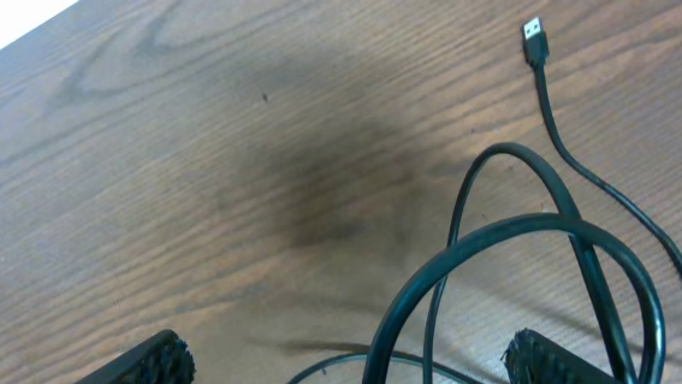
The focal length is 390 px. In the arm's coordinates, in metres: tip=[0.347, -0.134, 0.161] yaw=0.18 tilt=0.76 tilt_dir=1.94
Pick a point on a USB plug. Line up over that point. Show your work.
USB plug: pixel (534, 36)
Spot straight below the gripper: (392, 340)
Gap right in the picture ≈ 0.108 m
Gap up in the picture ≈ 0.209 m
Picture right, in the arm's axes = (cos(yaw), sin(yaw)) = (cos(0.18), sin(0.18)) = (0.984, 0.179)
Picture up, in the arm's axes = (-sin(yaw), cos(yaw)) = (-0.179, 0.984)
Move = gap right × picture right + gap up × picture up = 0.108 × (0.984, 0.179) + 0.209 × (-0.179, 0.984) = (0.069, 0.225) m
Goal = tip + move = (0.347, -0.134) + (0.069, 0.225) = (0.416, 0.091) m
Length of the move = √(0.069² + 0.225²) = 0.235 m
Already lined up (within 0.02 m)? 0.235 ≥ 0.02, so no
